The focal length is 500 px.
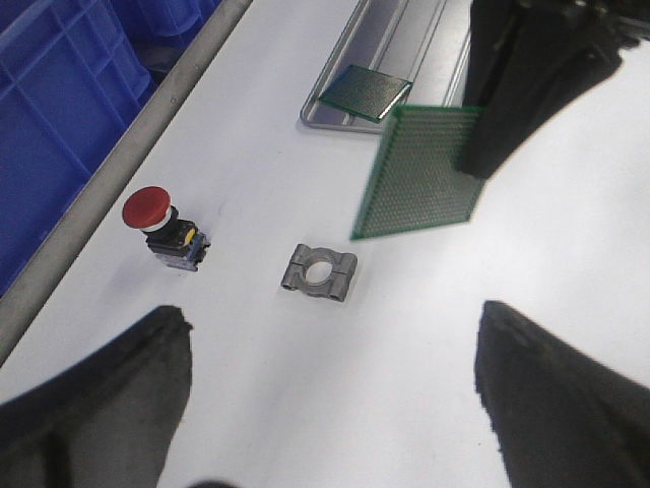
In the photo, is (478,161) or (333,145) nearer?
(478,161)

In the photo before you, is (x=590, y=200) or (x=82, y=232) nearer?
(x=590, y=200)

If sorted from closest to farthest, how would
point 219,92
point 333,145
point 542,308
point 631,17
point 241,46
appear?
point 631,17
point 542,308
point 333,145
point 219,92
point 241,46

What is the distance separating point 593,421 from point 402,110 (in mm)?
129

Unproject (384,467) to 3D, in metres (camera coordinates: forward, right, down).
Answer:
(0.308, 0.036, 0.151)

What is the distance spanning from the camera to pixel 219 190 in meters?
0.482

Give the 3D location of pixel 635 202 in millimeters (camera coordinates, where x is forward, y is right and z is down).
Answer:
(367, 226, -14)

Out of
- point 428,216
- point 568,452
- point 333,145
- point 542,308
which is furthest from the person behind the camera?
point 333,145

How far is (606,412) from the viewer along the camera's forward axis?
7.0 centimetres

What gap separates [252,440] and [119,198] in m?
0.292

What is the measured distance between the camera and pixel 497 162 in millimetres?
220

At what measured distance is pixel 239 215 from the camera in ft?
1.502

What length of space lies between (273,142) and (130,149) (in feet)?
0.500

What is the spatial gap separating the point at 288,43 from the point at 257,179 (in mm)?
208

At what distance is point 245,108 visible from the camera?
544 mm

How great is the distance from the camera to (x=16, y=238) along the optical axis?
0.433m

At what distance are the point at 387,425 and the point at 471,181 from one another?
17.6cm

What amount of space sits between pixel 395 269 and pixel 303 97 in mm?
238

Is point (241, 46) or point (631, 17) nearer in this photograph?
point (631, 17)

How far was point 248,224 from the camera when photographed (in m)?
0.449

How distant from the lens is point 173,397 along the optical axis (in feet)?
0.337

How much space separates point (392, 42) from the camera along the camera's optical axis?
54.5 cm

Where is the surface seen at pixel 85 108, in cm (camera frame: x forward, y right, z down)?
(46.8, -22.4, -10.5)
